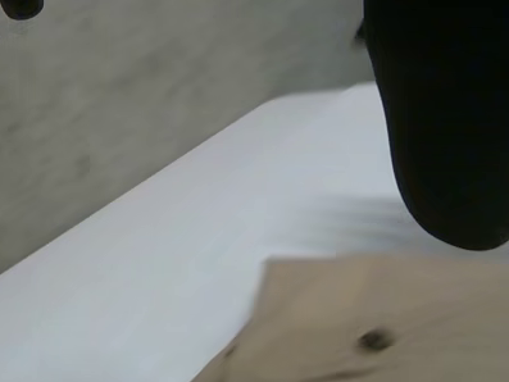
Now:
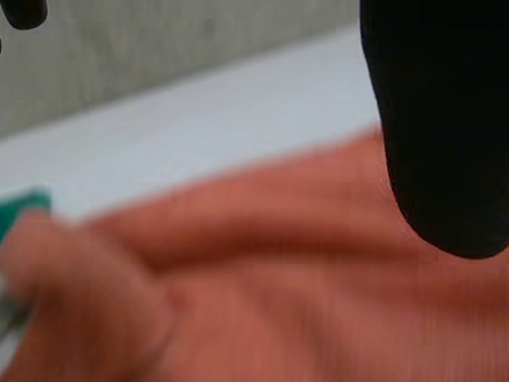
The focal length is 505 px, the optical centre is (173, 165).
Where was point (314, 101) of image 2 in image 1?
[204, 236]
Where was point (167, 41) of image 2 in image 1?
[43, 193]
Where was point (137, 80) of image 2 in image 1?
[20, 240]
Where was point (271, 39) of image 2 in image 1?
[149, 161]
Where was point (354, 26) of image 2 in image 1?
[225, 128]
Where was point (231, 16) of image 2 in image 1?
[104, 150]
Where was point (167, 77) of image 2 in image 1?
[52, 228]
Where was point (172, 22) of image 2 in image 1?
[44, 172]
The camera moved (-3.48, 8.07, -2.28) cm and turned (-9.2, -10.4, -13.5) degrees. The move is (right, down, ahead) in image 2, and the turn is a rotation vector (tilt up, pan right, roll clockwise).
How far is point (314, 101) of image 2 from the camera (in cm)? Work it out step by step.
In image 1: (204, 236)
Lens distortion: small
Without the rotation = (204, 236) rotated by (9.2, 10.4, 13.5) degrees = (288, 172)
Parallax in y = 172 - 101 = 71 px
Pixels from centre = 172 - 165 = 7 px
Depth = (focal length * move down - pixels from centre * move ahead) / parallax = (505 * 8.07 - 7 * (-2.28)) / 71 = (4075.35 - (-15.96)) / 71 = 4091.31 / 71 = 57.6 cm
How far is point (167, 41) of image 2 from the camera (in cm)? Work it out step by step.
In image 1: (43, 193)
Lens distortion: small
Without the rotation = (43, 193) rotated by (9.2, 10.4, 13.5) degrees = (143, 93)
Parallax in y = 93 - 41 = 52 px
Pixels from centre = 93 - 165 = -72 px
Depth = (focal length * move down - pixels from centre * move ahead) / parallax = (505 * 8.07 - (-72) * (-2.28)) / 52 = (4075.35 - 164.16) / 52 = 3911.19 / 52 = 75.2 cm
